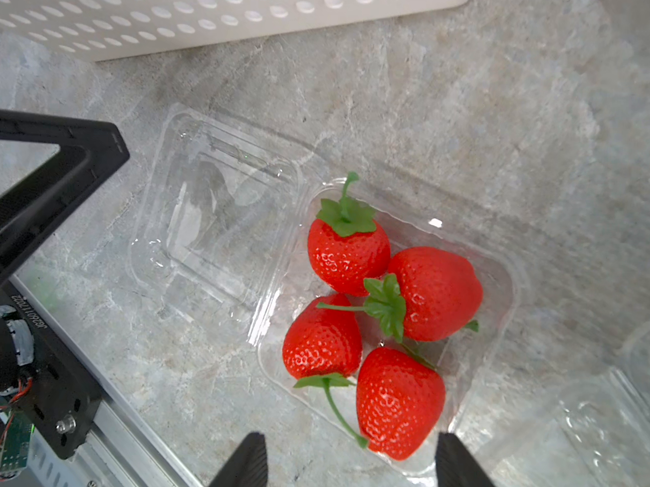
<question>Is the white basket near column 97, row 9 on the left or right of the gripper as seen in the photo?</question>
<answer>left</answer>
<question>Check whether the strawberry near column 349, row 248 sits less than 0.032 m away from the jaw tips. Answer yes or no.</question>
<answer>no</answer>
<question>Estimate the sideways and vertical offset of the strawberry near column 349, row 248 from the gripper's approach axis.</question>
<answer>left 0.4 cm / up 2.6 cm</answer>
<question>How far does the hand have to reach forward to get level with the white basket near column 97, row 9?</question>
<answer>14.3 cm</answer>
